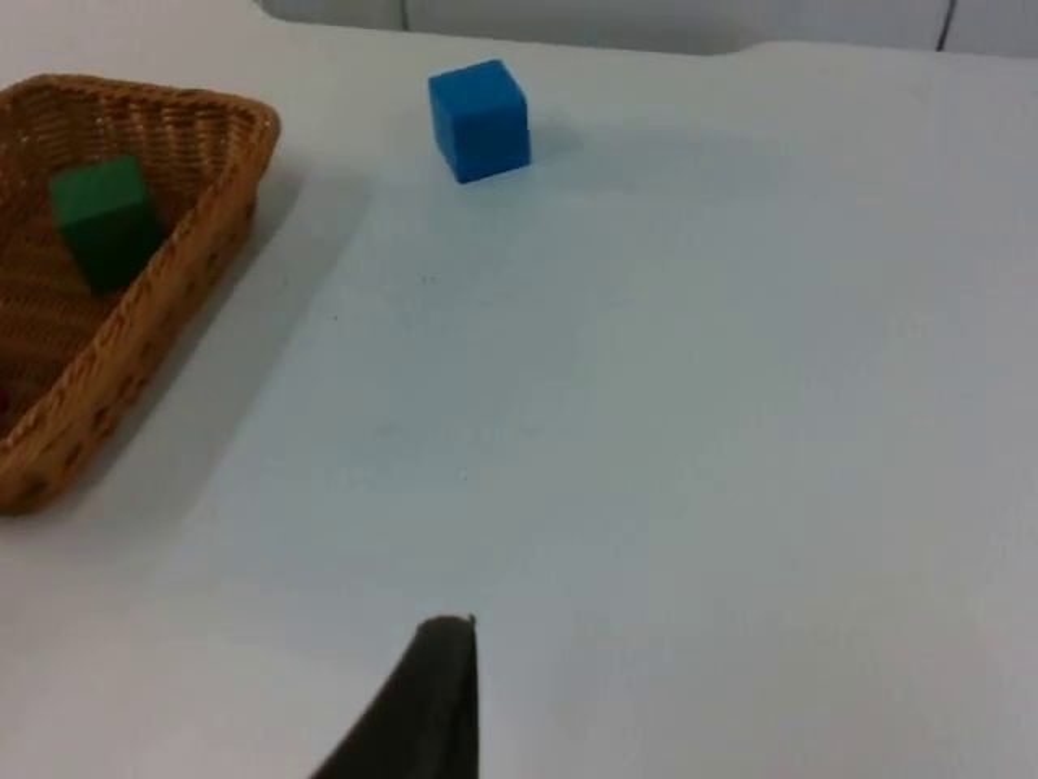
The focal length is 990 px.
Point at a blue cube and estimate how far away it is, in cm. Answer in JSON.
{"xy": [477, 101], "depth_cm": 60.1}
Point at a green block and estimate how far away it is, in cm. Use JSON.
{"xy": [106, 215], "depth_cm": 53.4}
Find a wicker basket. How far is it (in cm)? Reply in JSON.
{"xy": [182, 130], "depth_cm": 60.8}
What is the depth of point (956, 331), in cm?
52.1
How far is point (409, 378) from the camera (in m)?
0.526
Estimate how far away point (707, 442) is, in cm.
48.5
